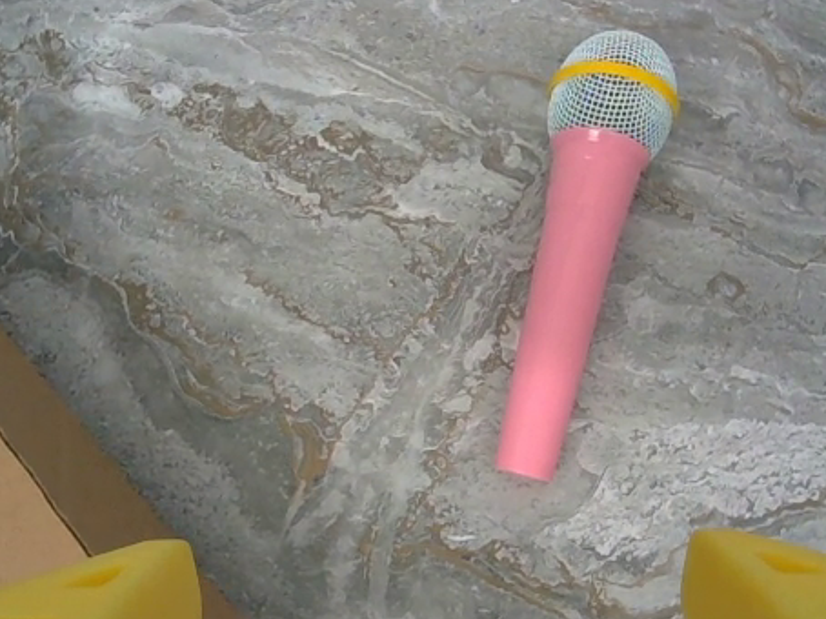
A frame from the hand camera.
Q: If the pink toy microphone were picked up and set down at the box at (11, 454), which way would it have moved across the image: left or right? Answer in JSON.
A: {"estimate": "left"}
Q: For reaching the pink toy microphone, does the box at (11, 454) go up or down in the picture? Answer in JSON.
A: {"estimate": "up"}
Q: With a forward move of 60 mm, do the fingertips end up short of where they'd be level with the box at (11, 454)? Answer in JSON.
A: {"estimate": true}
